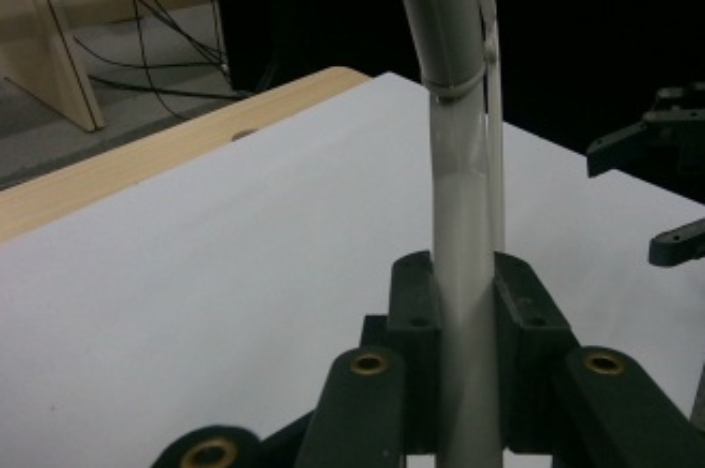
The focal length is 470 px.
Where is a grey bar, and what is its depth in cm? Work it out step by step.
Pixel: (463, 280)
Endpoints: (434, 258), (494, 255)
Apparent span = √((494 − 434)² + (258 − 255)²) = 60 px
Actual span ≈ 1.3 cm
Depth = focal length × actual span / apparent span = 470 × 1.3 / 60 = 10.2 cm
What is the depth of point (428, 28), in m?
0.087
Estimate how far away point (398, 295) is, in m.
0.089
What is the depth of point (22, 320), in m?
0.314
